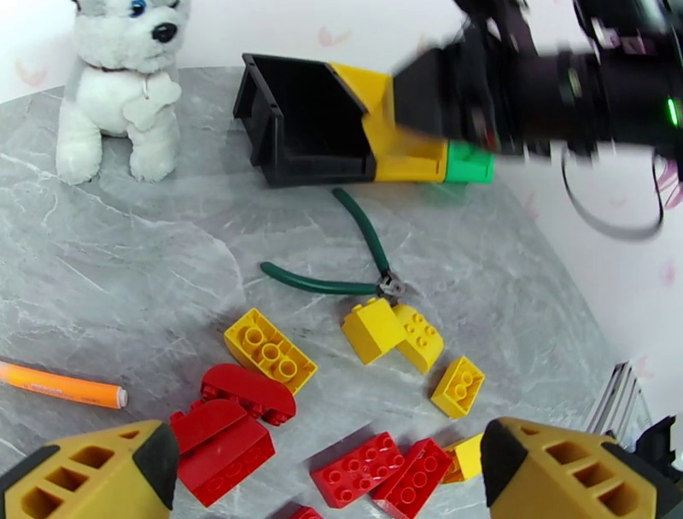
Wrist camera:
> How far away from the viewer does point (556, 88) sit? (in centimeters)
13.1 centimeters
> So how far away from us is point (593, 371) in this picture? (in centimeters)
41.4 centimeters
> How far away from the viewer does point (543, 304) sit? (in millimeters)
442 millimeters
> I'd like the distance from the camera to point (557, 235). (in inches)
23.5 inches
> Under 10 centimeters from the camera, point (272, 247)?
nope
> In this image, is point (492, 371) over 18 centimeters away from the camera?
yep
